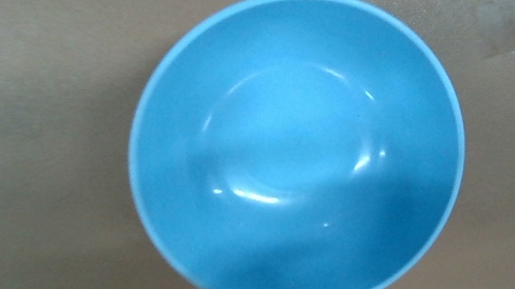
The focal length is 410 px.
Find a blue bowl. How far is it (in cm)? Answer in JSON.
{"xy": [294, 151], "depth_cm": 20.3}
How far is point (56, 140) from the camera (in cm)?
20.2
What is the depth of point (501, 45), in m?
0.212
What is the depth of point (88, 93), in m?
0.198
